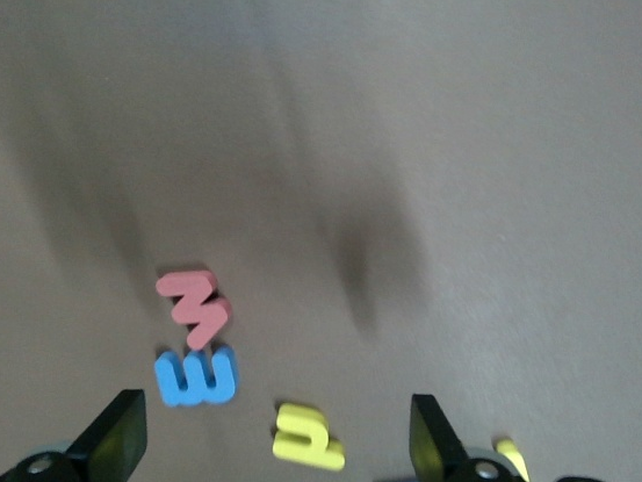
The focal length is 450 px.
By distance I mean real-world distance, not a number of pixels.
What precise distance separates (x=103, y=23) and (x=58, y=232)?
93mm

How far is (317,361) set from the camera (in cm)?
20.3

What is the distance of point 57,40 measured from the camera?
182 millimetres

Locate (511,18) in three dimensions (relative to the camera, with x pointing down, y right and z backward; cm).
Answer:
(-8.1, 6.9, -16.5)

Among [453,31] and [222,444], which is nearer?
[453,31]

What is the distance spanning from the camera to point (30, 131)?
0.629ft

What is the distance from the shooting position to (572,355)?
0.191 m

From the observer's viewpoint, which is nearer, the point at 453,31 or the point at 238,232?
the point at 453,31

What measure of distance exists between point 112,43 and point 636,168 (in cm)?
21.1

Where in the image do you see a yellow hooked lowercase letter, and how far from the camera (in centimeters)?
[309,438], 20.8 centimeters

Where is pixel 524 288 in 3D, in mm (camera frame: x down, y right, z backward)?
(20, 83, -186)

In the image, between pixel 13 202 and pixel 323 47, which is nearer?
pixel 323 47

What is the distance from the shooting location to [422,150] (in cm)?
17.8

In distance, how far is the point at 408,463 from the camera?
8.25 inches

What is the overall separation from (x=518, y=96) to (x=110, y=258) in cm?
18.3

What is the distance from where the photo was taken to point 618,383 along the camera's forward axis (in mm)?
192

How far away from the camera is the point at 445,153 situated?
0.178m

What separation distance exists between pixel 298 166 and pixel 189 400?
118mm
